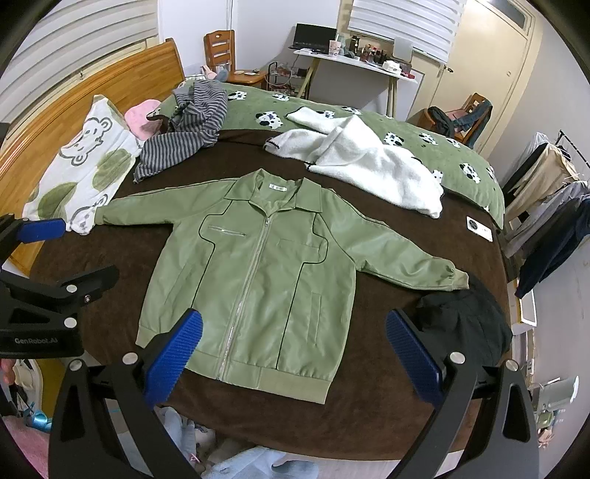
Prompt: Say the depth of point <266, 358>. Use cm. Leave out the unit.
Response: 45.6

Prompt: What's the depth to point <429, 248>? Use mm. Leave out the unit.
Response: 683

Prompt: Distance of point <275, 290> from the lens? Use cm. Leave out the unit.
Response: 55.2

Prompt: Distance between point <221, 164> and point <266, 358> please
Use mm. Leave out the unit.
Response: 702

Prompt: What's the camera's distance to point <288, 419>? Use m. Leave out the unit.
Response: 0.389

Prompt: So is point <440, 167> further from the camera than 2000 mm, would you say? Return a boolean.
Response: false

